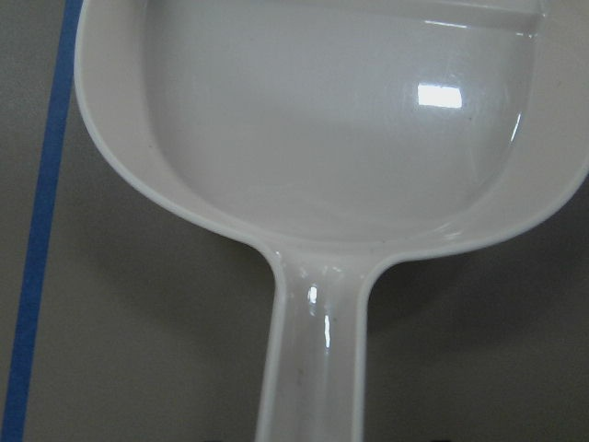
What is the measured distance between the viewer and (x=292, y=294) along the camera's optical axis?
153 mm

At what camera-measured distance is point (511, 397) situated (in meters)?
0.198

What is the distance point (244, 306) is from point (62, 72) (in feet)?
0.502

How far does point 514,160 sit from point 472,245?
83 millimetres

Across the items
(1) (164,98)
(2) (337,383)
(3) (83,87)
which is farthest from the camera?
(1) (164,98)

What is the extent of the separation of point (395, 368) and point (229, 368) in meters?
0.077

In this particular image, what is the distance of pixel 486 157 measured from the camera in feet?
0.710

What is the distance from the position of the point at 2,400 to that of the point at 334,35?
0.239m

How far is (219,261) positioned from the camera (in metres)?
0.206

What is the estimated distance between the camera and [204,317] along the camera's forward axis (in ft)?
0.663

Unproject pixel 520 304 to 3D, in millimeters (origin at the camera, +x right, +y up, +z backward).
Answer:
(108, -39, -205)

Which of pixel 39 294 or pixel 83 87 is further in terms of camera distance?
pixel 39 294

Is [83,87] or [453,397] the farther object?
[453,397]

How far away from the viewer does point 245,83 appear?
220 millimetres

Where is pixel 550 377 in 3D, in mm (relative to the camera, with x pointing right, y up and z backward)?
(120, -72, -200)

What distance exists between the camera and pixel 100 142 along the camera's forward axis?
0.161 meters

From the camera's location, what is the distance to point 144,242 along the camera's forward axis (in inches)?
8.16

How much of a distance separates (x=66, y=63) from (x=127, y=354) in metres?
0.151

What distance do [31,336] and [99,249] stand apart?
0.165 ft

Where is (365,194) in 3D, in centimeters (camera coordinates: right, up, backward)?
(3.5, 1.4, -21.2)

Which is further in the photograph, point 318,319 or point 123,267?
point 123,267

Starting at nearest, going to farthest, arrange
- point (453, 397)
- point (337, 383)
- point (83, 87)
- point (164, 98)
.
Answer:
point (337, 383), point (83, 87), point (453, 397), point (164, 98)

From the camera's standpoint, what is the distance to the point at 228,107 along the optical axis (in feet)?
0.716
